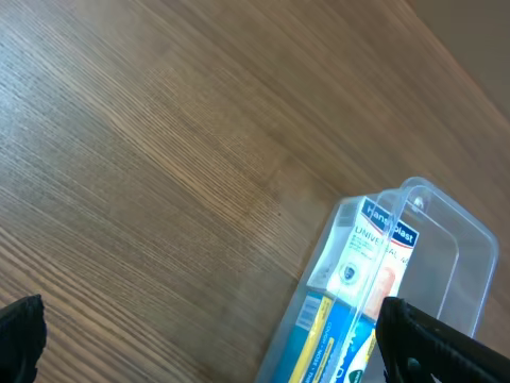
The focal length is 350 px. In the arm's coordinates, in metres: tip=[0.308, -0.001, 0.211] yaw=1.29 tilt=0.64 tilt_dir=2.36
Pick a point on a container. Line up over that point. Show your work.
Container: pixel (432, 248)
Spot straight below the gripper: (126, 253)
Error right in the picture ~ 0.357 m
Error up in the picture ~ 0.000 m
Picture right, in the arm's axes = (cos(yaw), sin(yaw)) = (cos(1.29), sin(1.29)) = (0.277, 0.961)
Picture up, in the arm's axes = (-sin(yaw), cos(yaw)) = (-0.961, 0.277)
Move = error right * picture right + error up * picture up = 0.357 * (0.277, 0.961) + 0.000 * (-0.961, 0.277) = (0.099, 0.343) m
New position = tip + move = (0.308, -0.001) + (0.099, 0.343) = (0.407, 0.342) m
Distance to move = sqrt(0.099**2 + 0.343**2) = 0.357 m
Lined up to begin with (within 0.02 m)? 0.357 >= 0.02, so no
